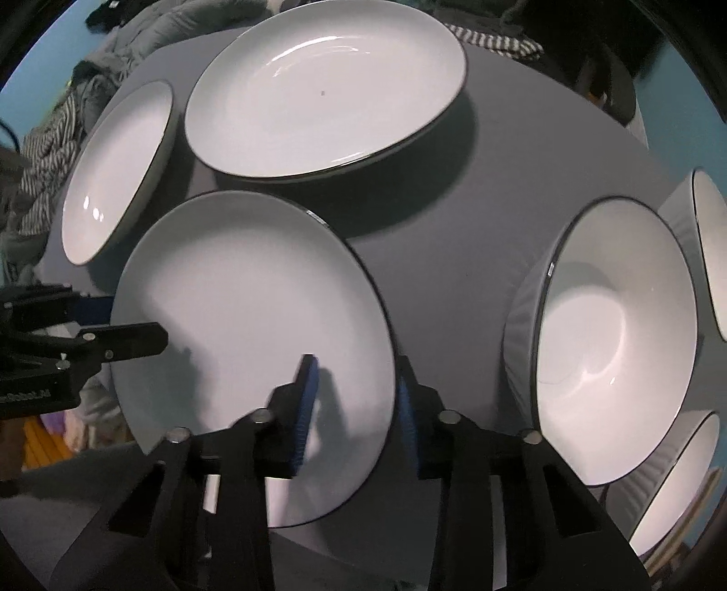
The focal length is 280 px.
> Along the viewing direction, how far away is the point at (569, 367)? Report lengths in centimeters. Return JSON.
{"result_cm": 11}
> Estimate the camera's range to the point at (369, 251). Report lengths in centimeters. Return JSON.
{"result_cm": 13}
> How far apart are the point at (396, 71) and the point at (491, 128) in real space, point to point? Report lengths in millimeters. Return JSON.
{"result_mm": 64}
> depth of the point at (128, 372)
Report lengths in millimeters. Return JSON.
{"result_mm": 125}
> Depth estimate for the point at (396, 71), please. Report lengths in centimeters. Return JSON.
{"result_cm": 12}
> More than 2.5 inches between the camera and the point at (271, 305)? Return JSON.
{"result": true}
